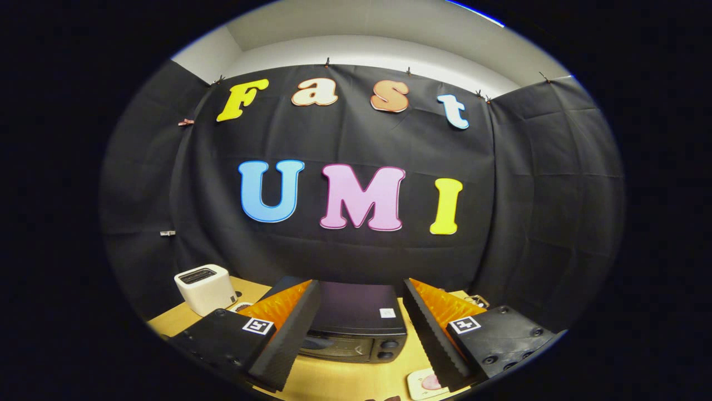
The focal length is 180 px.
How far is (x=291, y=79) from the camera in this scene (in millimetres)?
732

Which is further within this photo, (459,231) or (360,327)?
(459,231)

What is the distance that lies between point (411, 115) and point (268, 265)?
113.3 cm

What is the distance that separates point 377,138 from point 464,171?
50.6 cm

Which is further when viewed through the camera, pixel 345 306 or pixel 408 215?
pixel 408 215

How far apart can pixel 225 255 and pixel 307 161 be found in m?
0.71

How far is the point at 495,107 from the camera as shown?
84.6cm

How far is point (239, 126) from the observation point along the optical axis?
0.72 m

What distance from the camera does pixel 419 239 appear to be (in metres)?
0.84

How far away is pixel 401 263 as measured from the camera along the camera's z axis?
2.727 feet

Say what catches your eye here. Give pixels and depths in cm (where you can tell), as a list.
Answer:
- small light plate (425, 382)
- wooden table (345, 379)
- white pop-up toaster (204, 289)
- black toaster oven (356, 319): 30.2 cm

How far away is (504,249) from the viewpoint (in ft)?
2.61

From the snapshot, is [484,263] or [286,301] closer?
[286,301]

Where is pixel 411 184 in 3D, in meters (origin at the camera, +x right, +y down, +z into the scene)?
(0.237, -0.127, 0.824)

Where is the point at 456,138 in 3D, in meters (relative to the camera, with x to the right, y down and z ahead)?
(0.529, -0.442, 0.847)

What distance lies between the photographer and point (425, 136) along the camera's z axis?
2.710 feet

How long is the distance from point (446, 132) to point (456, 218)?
0.54 m

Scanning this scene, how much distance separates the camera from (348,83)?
2.523ft
